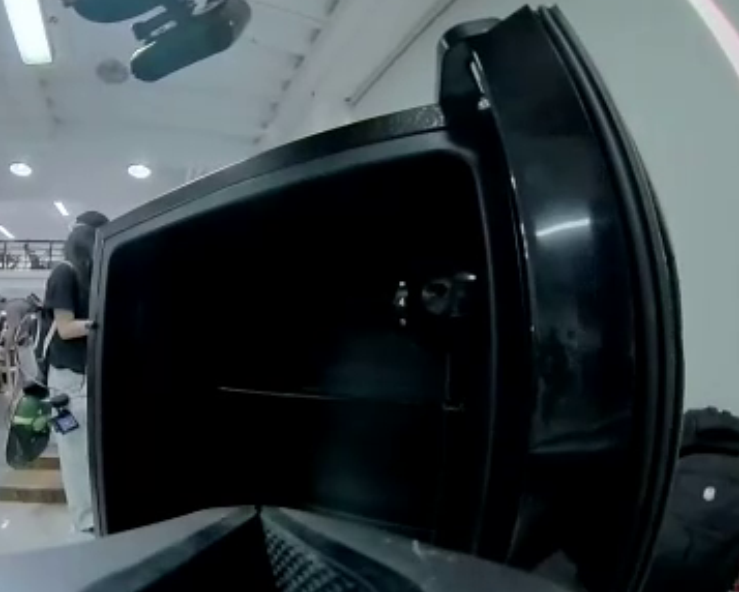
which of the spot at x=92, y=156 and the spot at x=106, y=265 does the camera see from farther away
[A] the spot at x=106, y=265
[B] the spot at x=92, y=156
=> B
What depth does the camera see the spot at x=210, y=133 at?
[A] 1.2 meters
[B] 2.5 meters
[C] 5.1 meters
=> B
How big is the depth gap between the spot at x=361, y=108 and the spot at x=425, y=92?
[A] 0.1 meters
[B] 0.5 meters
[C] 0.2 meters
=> B
